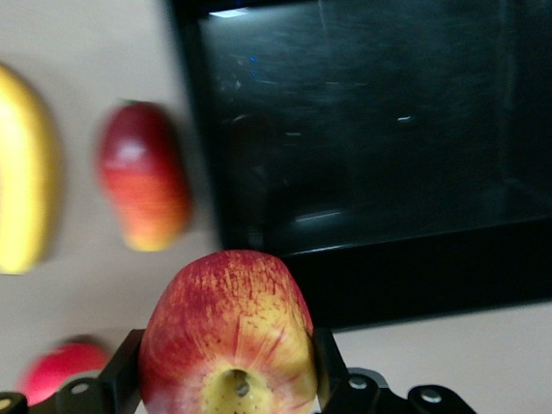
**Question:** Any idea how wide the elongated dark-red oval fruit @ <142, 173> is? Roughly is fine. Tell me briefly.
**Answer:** 6 centimetres

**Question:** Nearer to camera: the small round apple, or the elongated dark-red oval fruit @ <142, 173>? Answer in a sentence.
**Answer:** The small round apple is closer to the camera.

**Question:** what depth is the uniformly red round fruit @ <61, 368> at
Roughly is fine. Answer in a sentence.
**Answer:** It's roughly 35 centimetres from the lens.

